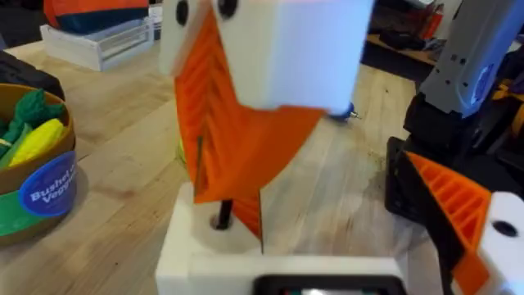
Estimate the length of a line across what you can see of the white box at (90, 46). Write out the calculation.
True size ≈ 20.6 cm
Endpoints: (45, 49), (152, 42)
Size in pixels = √((152 - 45)² + (49 - 42)²) = 107 px
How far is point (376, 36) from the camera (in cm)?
178.8
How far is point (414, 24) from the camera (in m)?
1.957
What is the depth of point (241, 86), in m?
0.093
